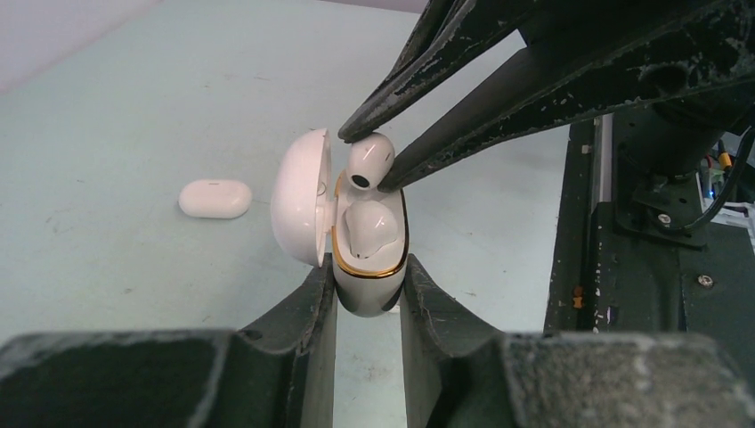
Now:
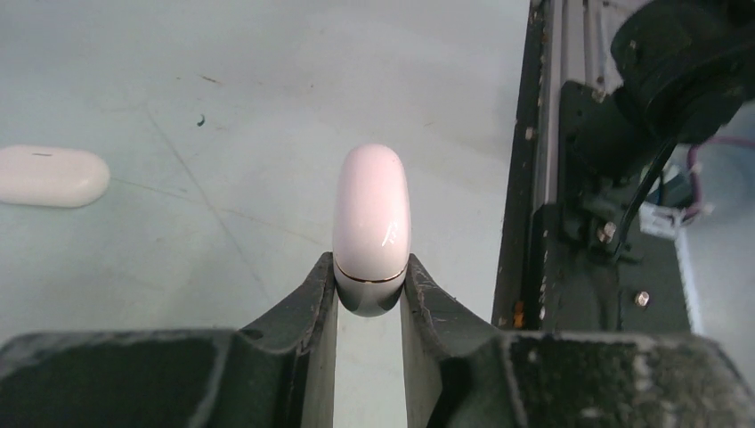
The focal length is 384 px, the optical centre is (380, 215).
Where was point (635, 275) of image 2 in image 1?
[698, 259]
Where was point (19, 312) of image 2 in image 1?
[199, 284]
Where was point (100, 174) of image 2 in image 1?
[246, 195]
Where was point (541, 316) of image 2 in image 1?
[597, 298]
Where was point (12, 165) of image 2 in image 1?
[197, 191]
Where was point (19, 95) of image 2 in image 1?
[197, 153]
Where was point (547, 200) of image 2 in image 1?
[601, 199]
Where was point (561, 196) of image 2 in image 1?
[615, 195]
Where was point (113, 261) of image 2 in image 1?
[254, 253]
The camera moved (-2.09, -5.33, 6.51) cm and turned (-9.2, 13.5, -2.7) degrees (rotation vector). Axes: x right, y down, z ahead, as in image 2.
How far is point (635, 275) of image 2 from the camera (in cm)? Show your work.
In image 1: (698, 259)
Lens distortion: small
With the camera's turn undone = (698, 259) rotated by (9.2, -13.5, 2.7) degrees = (566, 206)
Disparity in x = 566 - 635 = -69 px
Pixels from centre = 566 - 380 = 186 px
Depth = (focal length × move right - pixels from centre × move ahead) / disparity = (384 × (-2.09) - 186 × 6.51) / (-69) = (-802.56 - 1210.86) / (-69) = -2013.42 / (-69) = 29.2 cm
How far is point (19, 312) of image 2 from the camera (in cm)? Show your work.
In image 1: (199, 284)
Lens distortion: small
With the camera's turn undone = (199, 284) rotated by (9.2, -13.5, 2.7) degrees = (74, 215)
Disparity in y = 215 - 312 = -97 px
Pixels from centre = 215 - 215 = 0 px
Depth = (focal length × move down - pixels from centre × move ahead) / disparity = (384 × (-5.33) - 0 × 6.51) / (-97) = (-2046.72 - 0) / (-97) = -2046.72 / (-97) = 21.1 cm
